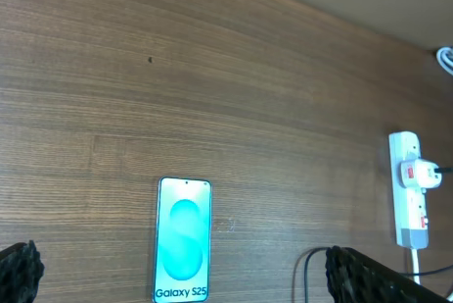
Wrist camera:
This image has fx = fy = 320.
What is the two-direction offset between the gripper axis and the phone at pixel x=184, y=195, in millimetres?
Shift 5 millimetres left and 150 millimetres down.
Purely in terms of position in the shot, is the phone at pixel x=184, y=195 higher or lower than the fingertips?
In the shot, the phone at pixel x=184, y=195 appears higher than the fingertips.
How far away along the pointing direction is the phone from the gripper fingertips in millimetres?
About 253 millimetres.
